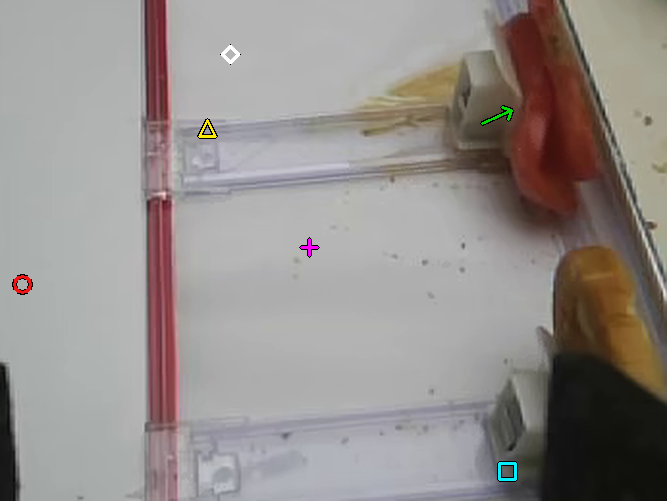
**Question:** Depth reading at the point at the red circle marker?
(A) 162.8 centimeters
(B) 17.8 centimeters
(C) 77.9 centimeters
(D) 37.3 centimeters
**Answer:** (D) 37.3 centimeters

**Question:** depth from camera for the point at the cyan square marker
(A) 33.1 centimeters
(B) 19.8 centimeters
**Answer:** (A) 33.1 centimeters

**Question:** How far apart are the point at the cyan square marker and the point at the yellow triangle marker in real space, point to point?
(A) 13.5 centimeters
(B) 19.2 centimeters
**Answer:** (B) 19.2 centimeters

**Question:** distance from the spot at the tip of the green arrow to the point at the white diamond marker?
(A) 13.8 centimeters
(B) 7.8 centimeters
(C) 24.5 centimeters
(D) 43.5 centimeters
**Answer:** (A) 13.8 centimeters

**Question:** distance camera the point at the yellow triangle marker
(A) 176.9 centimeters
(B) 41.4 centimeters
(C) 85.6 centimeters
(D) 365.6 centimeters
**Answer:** (B) 41.4 centimeters

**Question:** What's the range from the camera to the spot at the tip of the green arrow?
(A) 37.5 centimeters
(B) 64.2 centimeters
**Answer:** (A) 37.5 centimeters

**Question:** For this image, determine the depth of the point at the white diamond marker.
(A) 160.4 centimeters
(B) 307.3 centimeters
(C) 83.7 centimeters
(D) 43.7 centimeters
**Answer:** (D) 43.7 centimeters

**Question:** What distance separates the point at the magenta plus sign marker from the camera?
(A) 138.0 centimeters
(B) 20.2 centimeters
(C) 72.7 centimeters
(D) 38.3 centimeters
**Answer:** (D) 38.3 centimeters

